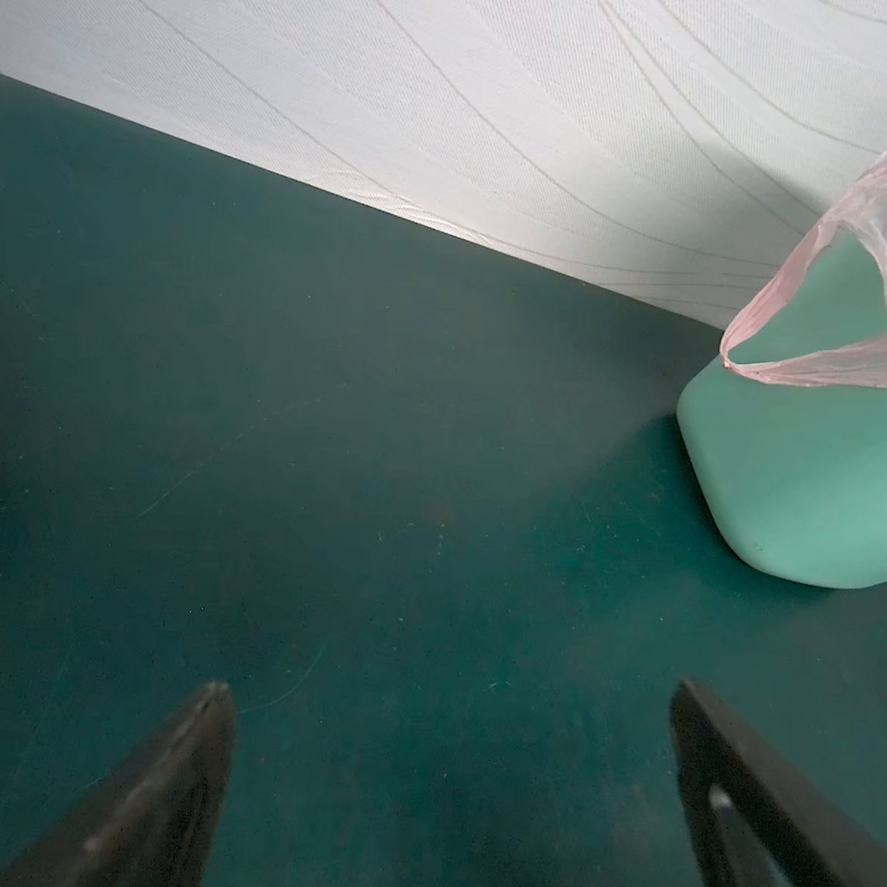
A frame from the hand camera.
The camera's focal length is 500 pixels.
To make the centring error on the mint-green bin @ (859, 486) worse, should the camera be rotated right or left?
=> left
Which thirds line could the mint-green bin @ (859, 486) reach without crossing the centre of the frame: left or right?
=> right
